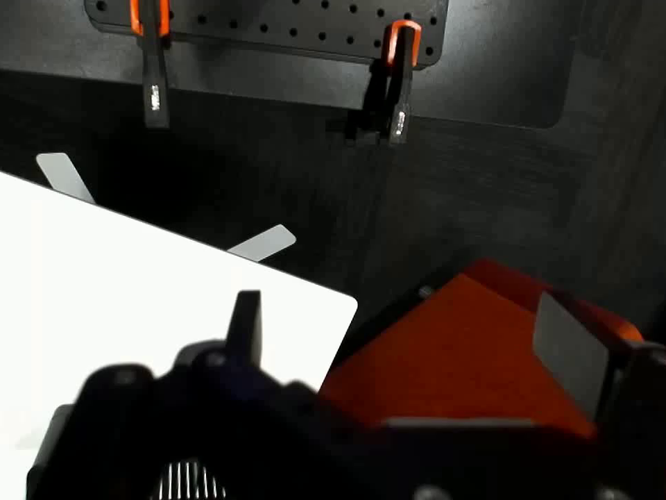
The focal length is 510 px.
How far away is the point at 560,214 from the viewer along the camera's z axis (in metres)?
1.598

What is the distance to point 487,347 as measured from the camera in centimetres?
106.5

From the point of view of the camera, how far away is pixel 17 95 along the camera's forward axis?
1054 mm

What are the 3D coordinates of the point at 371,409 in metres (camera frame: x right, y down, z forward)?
(0.078, 0.327, 1.049)

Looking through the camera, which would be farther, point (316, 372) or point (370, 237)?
point (370, 237)

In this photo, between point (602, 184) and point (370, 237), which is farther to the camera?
point (602, 184)

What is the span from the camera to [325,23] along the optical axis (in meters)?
0.554

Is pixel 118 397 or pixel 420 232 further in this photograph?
pixel 420 232

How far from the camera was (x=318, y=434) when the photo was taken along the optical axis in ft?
0.277

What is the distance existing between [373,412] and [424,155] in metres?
0.710

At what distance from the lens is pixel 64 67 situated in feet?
1.671

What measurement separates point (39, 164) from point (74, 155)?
0.248 feet

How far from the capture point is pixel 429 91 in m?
0.628

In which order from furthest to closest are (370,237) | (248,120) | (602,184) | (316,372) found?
(602,184) → (370,237) → (248,120) → (316,372)

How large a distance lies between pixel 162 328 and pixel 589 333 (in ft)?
1.808

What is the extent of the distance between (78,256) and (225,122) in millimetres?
726

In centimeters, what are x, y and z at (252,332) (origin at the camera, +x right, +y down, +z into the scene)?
(-2.1, 2.1, 12.8)

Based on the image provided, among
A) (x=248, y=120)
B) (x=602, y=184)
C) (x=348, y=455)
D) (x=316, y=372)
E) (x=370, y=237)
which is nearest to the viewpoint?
(x=348, y=455)

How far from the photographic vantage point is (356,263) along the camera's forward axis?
4.646ft

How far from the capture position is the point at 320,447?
8.2cm

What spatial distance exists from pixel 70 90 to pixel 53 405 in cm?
76.7

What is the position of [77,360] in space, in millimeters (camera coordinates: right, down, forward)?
(-303, 131, 586)

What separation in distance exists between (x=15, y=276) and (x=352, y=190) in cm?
93.3
